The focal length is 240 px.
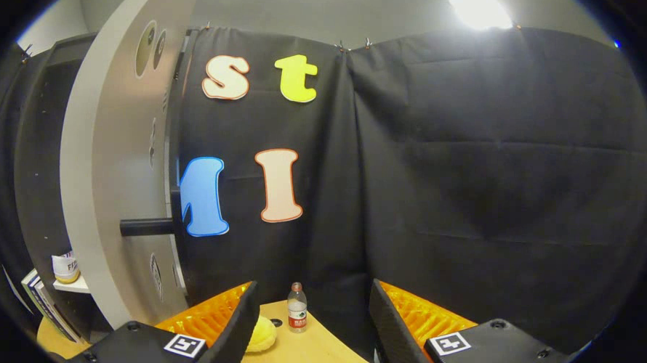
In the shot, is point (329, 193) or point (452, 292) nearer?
point (452, 292)

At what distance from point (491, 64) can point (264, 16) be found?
4.709 feet

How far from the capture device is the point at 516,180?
0.70m

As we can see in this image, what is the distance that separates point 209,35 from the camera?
905 mm

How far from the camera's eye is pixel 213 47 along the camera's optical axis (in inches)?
36.47

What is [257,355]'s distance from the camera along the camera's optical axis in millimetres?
579

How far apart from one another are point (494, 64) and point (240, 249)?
150.7 cm

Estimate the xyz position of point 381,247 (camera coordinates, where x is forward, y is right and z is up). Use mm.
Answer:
(1065, 275, -358)

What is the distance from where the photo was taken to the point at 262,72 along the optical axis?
1.07 m

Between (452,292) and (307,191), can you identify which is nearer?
(452,292)

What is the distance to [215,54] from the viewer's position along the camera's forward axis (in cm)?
93.7

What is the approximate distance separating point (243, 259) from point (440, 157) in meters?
1.03

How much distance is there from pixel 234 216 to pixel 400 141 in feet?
2.79

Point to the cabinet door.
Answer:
(119, 161)

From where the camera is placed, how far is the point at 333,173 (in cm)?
116.6

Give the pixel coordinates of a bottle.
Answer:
(297, 308)

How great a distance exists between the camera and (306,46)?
1163 mm

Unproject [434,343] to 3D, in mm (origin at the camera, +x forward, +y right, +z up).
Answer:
(64, 44, -72)
